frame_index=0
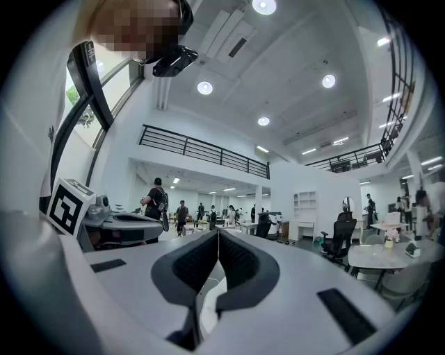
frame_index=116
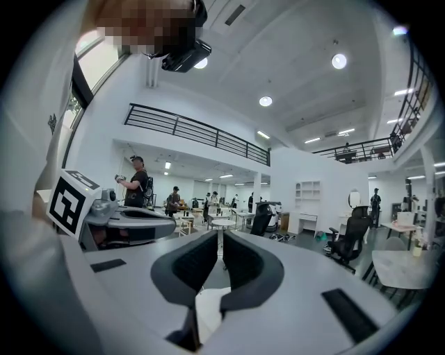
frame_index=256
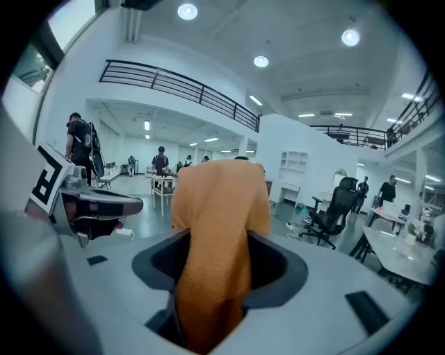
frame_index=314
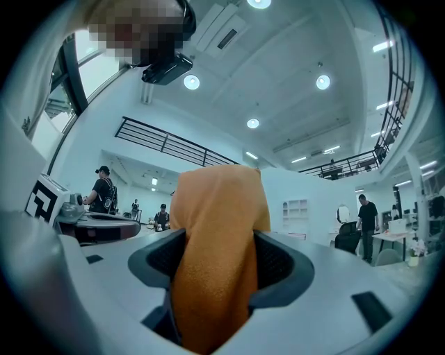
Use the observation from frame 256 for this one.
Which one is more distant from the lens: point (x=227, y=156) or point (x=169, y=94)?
That would be point (x=227, y=156).
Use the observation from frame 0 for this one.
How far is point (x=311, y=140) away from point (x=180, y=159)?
roughly 8.55 m
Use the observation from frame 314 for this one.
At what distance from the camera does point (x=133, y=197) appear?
5.76 m from the camera.
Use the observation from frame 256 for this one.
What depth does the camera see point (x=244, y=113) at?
Close to 4.04 m.
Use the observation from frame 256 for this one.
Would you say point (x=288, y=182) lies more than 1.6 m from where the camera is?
yes
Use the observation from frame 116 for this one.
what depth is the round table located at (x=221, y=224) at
1.91 m, roughly.
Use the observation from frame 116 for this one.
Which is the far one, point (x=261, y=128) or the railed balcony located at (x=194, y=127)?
Point (x=261, y=128), by depth.
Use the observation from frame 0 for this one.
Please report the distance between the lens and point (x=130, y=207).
The camera is 3.28 m from point (x=130, y=207).
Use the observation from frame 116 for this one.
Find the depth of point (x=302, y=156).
Estimated at 3.56 m.
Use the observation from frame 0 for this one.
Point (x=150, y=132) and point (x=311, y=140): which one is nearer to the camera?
The nearer one is point (x=150, y=132).
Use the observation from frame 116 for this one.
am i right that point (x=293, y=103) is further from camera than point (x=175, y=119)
yes
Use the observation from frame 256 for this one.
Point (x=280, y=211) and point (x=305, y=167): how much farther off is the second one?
Around 0.46 m, I think.
